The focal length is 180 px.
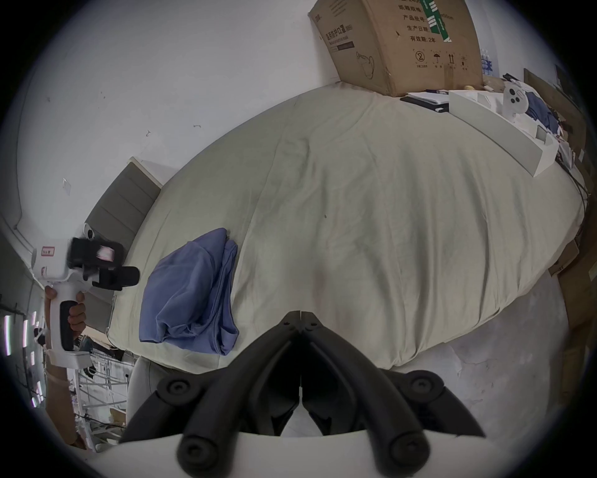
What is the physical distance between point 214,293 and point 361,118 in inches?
19.67

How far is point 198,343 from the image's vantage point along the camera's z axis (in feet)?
0.66

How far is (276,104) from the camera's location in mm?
867

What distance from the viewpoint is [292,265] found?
8.84 inches

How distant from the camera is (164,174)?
1.07m

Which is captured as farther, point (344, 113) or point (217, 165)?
point (217, 165)

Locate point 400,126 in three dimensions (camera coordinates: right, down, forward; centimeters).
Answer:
(22.1, -24.5, 29.3)

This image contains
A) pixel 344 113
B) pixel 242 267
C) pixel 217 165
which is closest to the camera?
pixel 242 267

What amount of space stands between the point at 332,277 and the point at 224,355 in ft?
0.58

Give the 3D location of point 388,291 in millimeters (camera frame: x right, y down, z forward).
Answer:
(92, 53, 161)

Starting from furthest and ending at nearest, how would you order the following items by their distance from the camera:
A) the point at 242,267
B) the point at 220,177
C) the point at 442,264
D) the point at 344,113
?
the point at 220,177
the point at 344,113
the point at 242,267
the point at 442,264

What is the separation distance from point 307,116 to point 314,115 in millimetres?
25

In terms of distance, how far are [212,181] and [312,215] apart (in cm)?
41.9

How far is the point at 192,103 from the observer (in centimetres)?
74.7

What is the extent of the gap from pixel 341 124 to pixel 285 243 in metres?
0.35

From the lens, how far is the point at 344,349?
2.58 inches

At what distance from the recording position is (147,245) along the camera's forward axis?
21.40 inches

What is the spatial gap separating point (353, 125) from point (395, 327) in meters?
0.42

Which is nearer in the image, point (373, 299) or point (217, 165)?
point (373, 299)

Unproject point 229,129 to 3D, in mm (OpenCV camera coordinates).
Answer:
(-444, -708, 943)

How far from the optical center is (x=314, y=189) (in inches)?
11.12

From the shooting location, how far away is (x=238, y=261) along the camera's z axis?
0.882ft

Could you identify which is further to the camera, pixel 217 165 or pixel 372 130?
pixel 217 165
